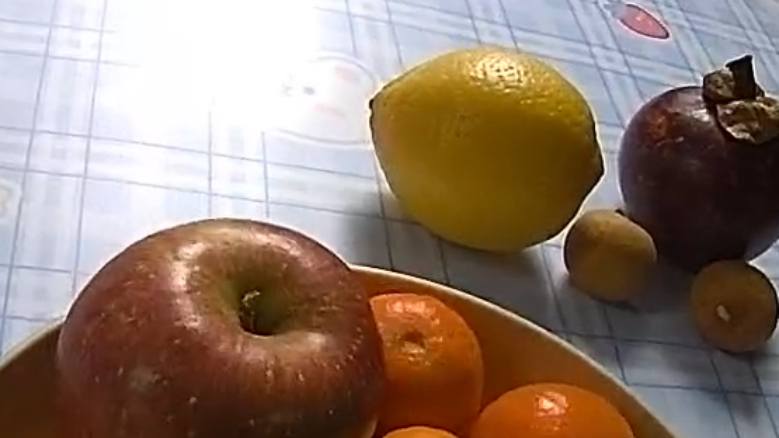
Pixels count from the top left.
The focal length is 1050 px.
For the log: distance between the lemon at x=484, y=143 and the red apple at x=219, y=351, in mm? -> 121 millimetres.
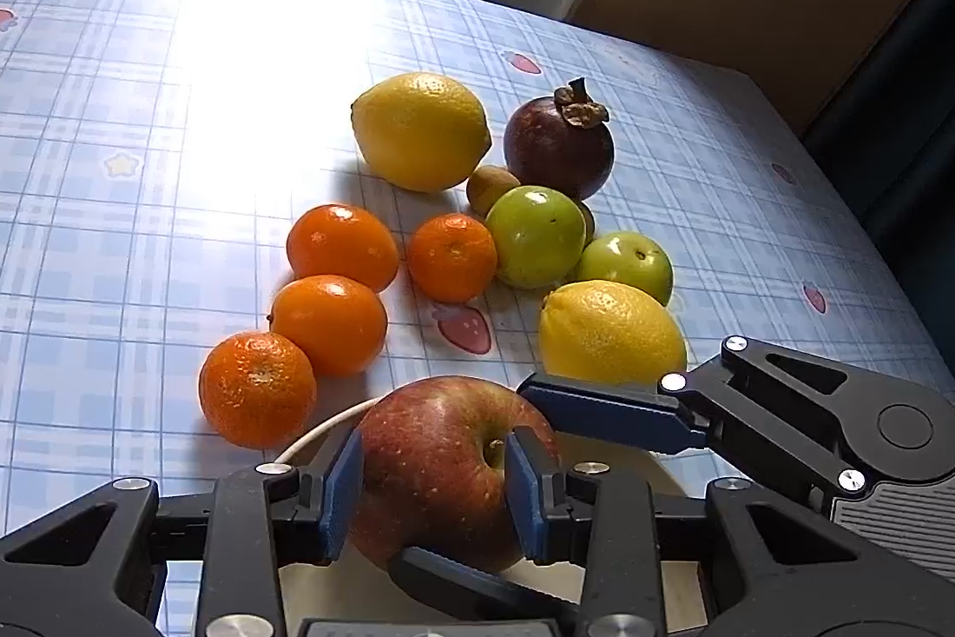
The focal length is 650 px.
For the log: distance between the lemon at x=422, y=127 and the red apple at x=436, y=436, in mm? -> 171 millimetres.
